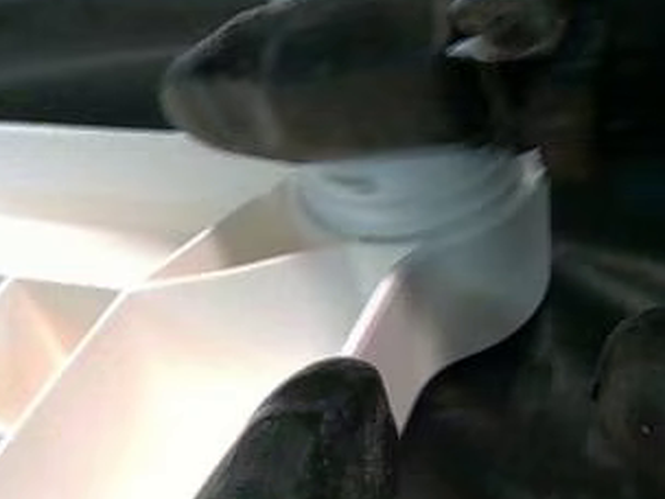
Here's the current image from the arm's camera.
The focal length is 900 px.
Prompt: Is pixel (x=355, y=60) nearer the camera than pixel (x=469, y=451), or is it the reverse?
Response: Pixel (x=355, y=60).

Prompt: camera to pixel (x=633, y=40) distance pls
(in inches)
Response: ~4.7 inches.

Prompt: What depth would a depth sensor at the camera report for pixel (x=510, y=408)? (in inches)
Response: ~7.8 inches.

